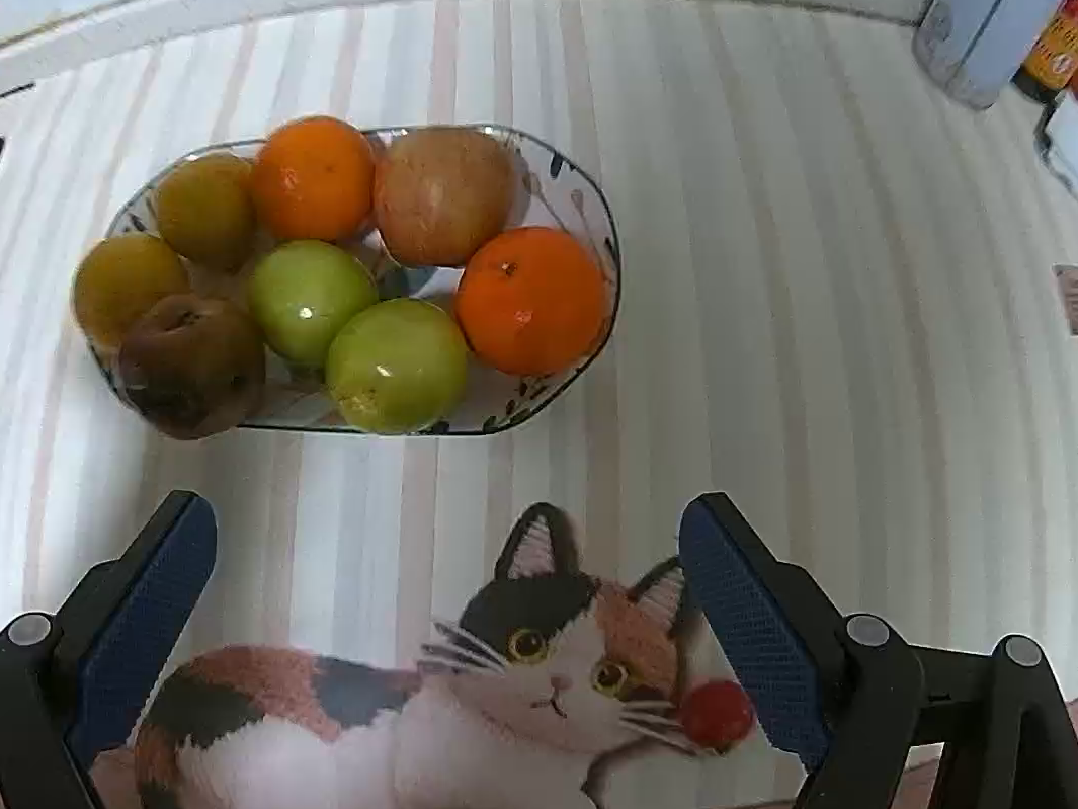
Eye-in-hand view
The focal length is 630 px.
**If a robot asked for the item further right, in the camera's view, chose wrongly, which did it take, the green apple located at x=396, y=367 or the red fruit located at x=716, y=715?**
the green apple

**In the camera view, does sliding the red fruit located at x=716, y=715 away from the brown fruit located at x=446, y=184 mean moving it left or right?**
right

